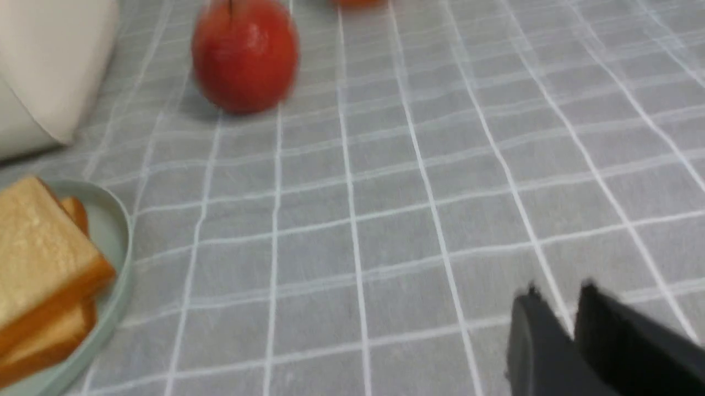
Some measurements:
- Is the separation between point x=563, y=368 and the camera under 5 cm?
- No.
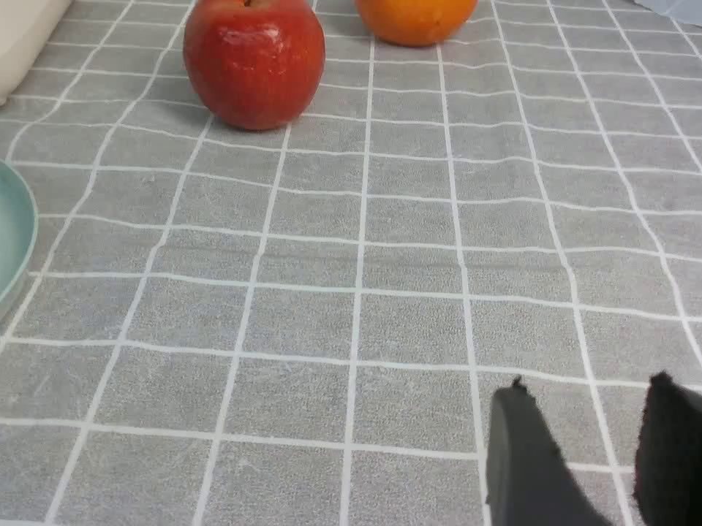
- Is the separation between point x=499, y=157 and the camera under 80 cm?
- Yes.
